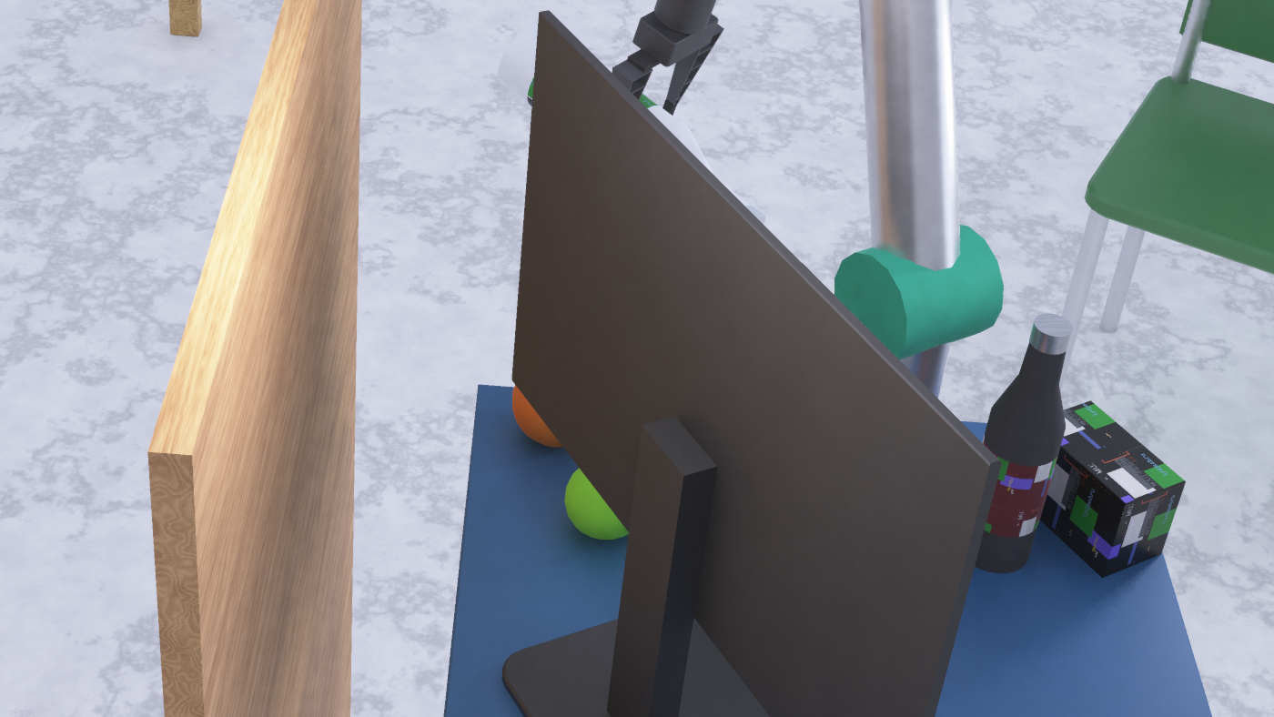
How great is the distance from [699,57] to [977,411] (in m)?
1.27

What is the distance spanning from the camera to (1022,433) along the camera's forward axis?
159.0 centimetres

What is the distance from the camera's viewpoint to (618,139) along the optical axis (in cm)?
133.2

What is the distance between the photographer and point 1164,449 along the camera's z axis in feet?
10.06

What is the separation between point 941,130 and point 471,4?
2513 millimetres

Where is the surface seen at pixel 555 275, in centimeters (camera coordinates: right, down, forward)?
(-5.9, -6.0, 146.8)

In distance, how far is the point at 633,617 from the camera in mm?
1417

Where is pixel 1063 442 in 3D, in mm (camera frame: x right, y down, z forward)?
(352, 70, 1687)

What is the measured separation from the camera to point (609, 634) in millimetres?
1561

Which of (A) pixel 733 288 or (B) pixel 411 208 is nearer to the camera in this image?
(A) pixel 733 288

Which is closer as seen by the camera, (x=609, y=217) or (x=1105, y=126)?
(x=609, y=217)

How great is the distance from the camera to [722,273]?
4.098 feet

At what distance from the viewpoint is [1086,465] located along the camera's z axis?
1666 mm

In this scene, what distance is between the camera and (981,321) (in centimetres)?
166.4

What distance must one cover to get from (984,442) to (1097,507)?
0.384 ft

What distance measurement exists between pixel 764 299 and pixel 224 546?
1.160ft

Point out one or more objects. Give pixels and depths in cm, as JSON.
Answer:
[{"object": "bottle", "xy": [1025, 447], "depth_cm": 159.4}]

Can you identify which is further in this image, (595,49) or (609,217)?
(595,49)
